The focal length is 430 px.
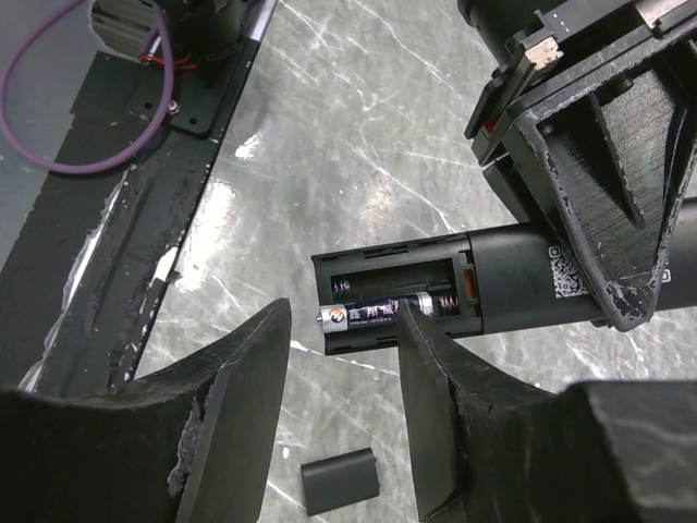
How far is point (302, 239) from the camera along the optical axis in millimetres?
390

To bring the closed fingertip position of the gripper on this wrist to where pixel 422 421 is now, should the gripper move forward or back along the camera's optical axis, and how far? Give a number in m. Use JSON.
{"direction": "back", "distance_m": 0.057}

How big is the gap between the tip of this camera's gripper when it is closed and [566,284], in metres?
0.082

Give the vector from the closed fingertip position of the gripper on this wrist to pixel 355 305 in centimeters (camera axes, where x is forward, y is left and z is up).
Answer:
(1.0, -0.5, 0.1)

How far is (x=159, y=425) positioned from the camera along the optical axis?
0.055m

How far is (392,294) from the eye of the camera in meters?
0.163

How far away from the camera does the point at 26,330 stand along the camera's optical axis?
1.069 ft

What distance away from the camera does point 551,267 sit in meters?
0.154

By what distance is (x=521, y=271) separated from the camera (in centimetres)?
15.5

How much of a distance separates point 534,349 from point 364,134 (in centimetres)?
26.9

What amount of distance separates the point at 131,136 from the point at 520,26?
0.338m

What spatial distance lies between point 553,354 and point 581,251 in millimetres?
316

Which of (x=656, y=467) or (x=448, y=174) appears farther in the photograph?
(x=448, y=174)

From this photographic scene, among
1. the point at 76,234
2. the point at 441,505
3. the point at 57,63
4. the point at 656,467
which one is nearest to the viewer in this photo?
the point at 656,467

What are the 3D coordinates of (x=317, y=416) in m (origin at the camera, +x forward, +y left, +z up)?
(0.362, 0.033, -0.134)

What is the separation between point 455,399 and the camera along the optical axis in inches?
2.70

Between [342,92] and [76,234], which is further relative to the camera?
[342,92]

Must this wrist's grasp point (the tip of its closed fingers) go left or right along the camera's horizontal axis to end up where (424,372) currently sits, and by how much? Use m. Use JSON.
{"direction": "right", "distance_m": 0.019}

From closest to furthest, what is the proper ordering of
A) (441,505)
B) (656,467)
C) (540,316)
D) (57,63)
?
(656,467), (441,505), (540,316), (57,63)

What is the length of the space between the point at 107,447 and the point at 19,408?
1.5 cm

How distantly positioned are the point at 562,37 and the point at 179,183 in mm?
331

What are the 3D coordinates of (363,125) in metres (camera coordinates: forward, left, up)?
(0.427, -0.007, 0.133)

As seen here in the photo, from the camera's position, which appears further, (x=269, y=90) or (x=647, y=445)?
(x=269, y=90)

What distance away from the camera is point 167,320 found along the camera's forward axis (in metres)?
0.353

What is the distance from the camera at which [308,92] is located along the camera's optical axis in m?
0.422

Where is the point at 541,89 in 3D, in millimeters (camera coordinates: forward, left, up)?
(132, -58, 53)

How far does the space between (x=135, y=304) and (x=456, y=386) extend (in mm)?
337
